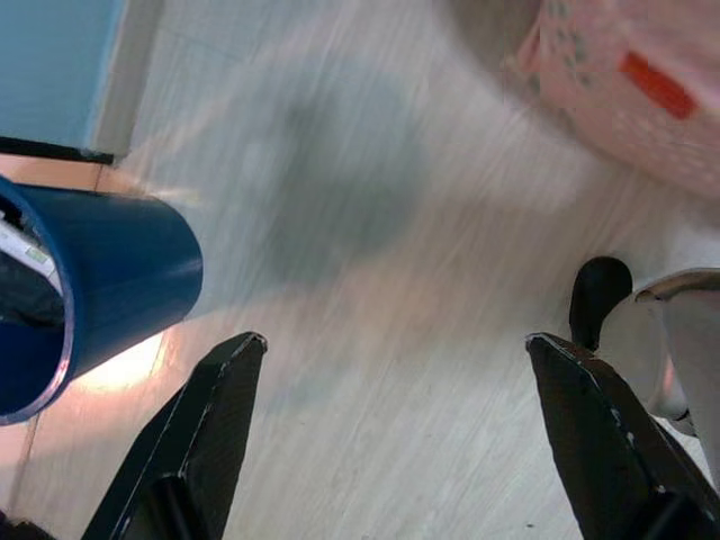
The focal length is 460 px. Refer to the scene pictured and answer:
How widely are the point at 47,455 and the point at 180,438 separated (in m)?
0.975

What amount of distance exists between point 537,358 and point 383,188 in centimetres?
52.0

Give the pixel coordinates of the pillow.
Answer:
(629,78)

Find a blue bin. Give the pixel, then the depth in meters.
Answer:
[90, 291], 0.454 meters

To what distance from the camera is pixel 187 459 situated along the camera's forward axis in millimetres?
70

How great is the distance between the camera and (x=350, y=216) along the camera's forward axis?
0.628 m

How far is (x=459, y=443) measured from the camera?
0.651 meters

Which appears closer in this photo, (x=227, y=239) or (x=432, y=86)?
(x=432, y=86)

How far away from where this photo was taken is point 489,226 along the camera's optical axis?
0.595 meters

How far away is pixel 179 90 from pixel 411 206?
14.45 inches

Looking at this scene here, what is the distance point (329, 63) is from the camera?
59.9 cm

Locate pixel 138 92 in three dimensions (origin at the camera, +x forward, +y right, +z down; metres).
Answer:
(0.636, -0.313, -0.244)

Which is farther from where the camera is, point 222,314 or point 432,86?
point 222,314

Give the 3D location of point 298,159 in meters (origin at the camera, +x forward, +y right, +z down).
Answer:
(0.628, -0.089, -0.149)

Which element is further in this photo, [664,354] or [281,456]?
[281,456]

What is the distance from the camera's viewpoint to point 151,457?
0.228ft

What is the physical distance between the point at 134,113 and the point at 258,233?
0.792ft

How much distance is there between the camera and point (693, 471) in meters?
0.068

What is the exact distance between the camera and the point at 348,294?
649 mm
